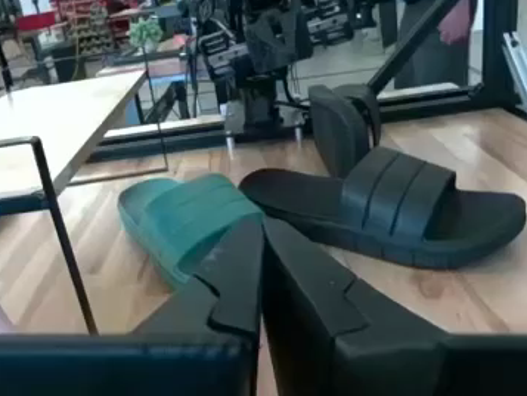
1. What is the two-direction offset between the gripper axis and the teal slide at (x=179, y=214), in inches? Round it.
Left 2 in, then down 5 in
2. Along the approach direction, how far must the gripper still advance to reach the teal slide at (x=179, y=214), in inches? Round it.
Approximately 11 in
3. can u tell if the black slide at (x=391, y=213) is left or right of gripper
Right
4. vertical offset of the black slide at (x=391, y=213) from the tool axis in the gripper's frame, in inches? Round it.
Down 5 in
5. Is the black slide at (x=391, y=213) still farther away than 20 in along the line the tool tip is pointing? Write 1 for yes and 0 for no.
0
